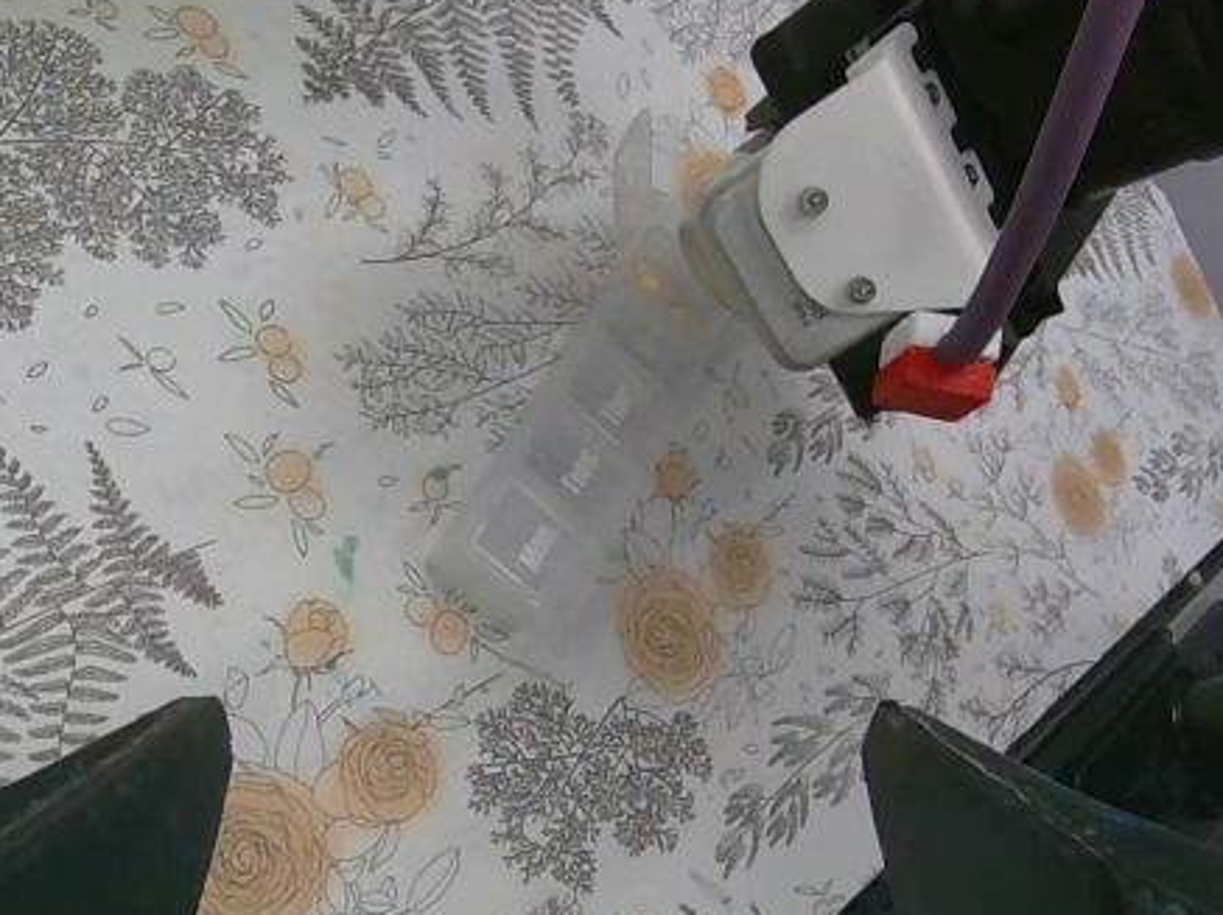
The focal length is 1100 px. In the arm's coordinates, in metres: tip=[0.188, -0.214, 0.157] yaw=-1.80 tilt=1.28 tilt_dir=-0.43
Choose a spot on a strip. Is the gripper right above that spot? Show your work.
Strip: at (566, 491)
Going straight down, the gripper lands at: (220, 836)
Gap right in the picture ≈ 0.077 m
Gap up in the picture ≈ 0.097 m
Picture right, in the arm's axes = (cos(yaw), sin(yaw)) = (cos(-1.80), sin(-1.80)) = (-0.227, -0.974)
Picture up, in the arm's axes = (-sin(yaw), cos(yaw)) = (0.974, -0.227)
Move = gap right · picture right + gap up · picture up = 0.077 · (-0.227, -0.974) + 0.097 · (0.974, -0.227) = (0.077, -0.097) m
Target = tip + move = (0.188, -0.214) + (0.077, -0.097) = (0.265, -0.311) m
Length of the move = √(0.077² + (-0.097)²) = 0.124 m
Lined up (within 0.02 m)? 0.124 ≥ 0.02, so no
